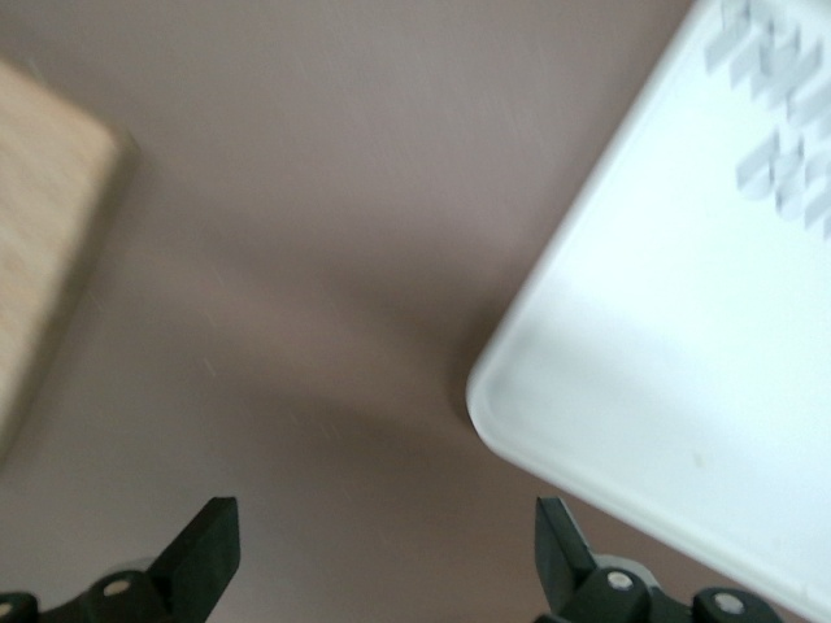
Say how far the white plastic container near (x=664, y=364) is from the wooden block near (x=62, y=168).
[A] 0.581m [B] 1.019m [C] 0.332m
C
